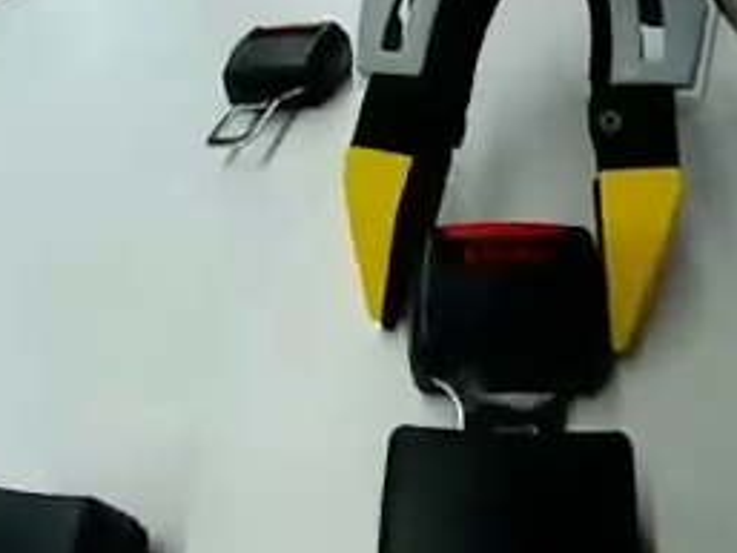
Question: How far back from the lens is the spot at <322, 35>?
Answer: 25.6 cm

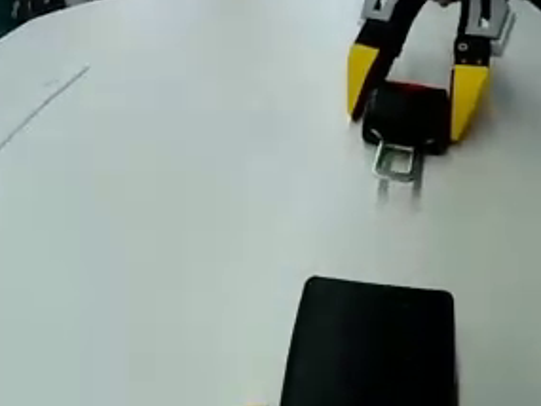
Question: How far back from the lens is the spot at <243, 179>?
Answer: 22.3 cm

